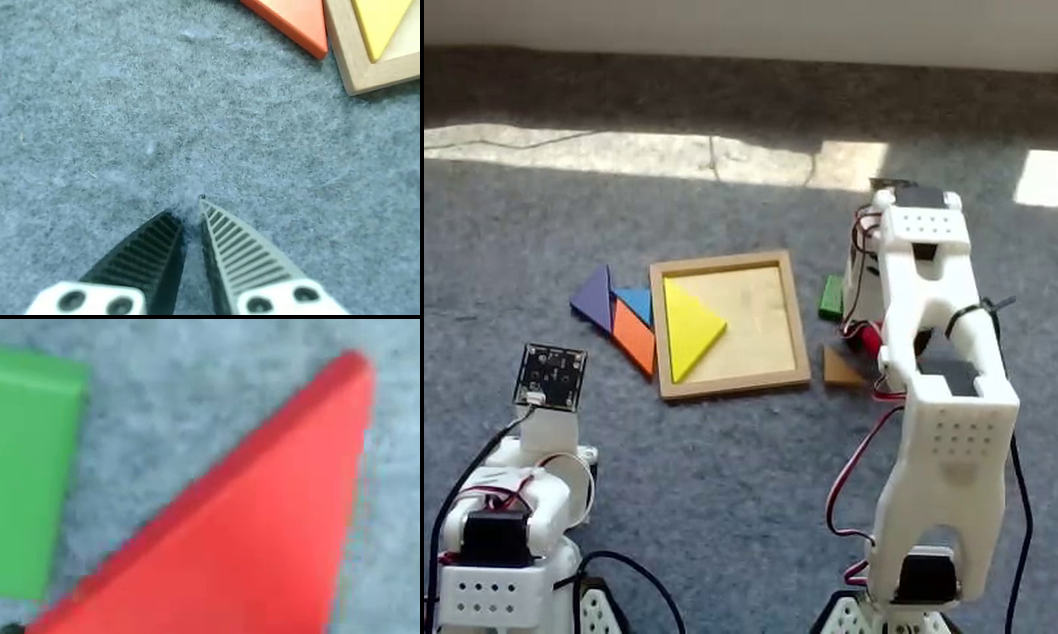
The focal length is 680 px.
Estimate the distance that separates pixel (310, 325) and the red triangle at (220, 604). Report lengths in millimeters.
40mm.
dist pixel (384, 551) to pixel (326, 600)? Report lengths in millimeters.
13mm.
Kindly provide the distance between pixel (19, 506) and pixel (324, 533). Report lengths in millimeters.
42mm.
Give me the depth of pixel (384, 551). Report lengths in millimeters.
109mm.
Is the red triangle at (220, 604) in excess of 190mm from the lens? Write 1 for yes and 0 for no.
0
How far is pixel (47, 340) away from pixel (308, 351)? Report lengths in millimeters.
34mm.
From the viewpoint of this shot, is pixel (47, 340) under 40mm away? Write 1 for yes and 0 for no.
0
